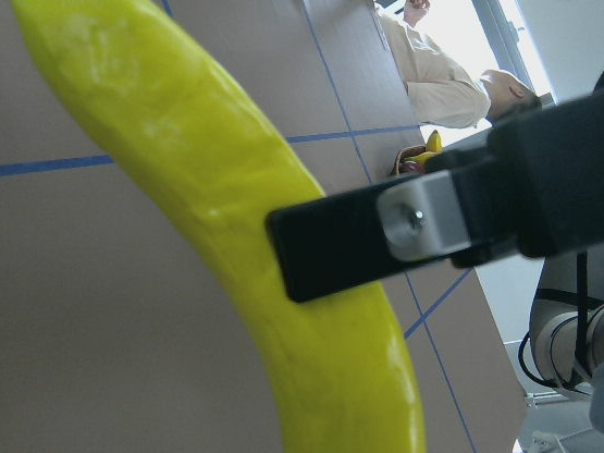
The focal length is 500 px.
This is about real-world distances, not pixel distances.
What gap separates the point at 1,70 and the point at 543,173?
0.520 m

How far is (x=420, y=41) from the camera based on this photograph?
1.836m

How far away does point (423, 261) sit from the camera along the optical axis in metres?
0.111

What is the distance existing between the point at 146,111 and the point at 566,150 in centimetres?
9.1

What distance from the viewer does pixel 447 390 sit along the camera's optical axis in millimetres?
1005

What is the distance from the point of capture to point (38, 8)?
115 millimetres

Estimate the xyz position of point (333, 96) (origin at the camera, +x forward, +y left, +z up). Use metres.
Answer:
(1.007, -0.063, 0.259)

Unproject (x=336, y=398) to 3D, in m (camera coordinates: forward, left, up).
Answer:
(0.124, -0.009, -0.042)

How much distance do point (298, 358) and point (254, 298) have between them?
0.018 m

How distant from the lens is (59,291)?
1.498 ft

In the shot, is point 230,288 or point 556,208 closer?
point 556,208

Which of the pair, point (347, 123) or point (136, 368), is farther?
point (347, 123)

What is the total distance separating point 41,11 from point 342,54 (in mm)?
1044

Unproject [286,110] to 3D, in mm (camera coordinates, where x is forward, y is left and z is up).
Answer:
(851, 26, 195)

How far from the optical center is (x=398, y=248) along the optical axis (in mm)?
113

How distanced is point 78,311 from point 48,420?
0.315 ft

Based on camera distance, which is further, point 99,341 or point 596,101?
point 99,341

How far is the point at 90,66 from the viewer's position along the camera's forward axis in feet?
0.379

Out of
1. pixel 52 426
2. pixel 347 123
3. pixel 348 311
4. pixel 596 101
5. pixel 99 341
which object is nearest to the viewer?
pixel 596 101

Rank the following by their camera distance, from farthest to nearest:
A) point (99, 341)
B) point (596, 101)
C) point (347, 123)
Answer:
1. point (347, 123)
2. point (99, 341)
3. point (596, 101)

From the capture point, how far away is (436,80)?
1.767 meters

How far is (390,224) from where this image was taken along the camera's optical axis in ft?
0.372
